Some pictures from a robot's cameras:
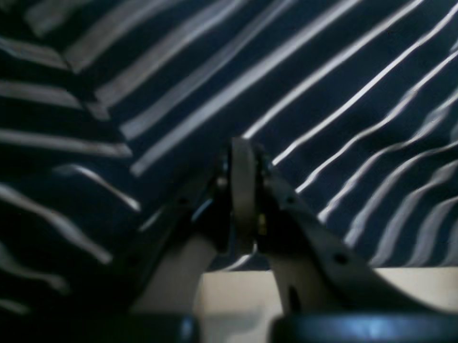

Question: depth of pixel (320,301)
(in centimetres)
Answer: 5.9 cm

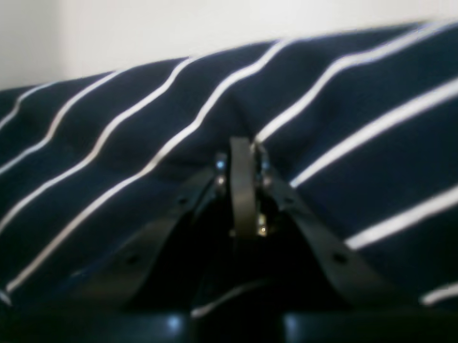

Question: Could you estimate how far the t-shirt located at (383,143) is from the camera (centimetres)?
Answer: 11.7 cm

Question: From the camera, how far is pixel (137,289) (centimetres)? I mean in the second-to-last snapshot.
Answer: 5.4 cm

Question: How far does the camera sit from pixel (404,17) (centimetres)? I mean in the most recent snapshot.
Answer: 12.1 cm

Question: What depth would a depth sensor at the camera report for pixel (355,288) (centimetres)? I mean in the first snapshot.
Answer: 5.3 cm

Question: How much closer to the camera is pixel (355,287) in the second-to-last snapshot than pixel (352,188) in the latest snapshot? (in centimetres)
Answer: 6.7 cm

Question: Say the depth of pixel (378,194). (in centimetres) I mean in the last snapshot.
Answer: 11.6 cm

